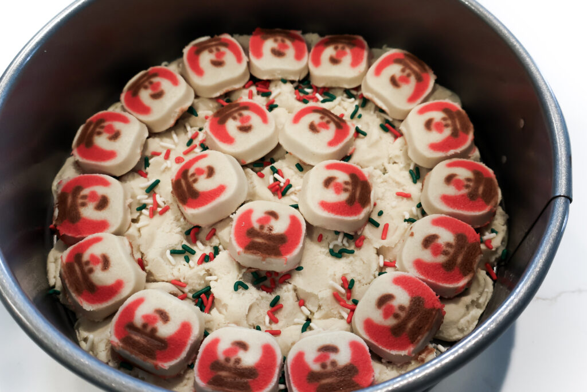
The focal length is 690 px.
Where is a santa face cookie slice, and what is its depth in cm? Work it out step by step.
Position in the image: (157, 332)
Edges: (113, 319), (198, 343)
Size in pixels = √((198 - 113)² + (343 - 319)²) = 88 px
Actual size ≈ 3.6 cm
Distance = focal length · actual size / size in pixels = 690 · 3.6 / 88 = 28.2 cm
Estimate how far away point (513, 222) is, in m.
0.323
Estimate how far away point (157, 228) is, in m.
0.318
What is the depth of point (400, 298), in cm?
28.4
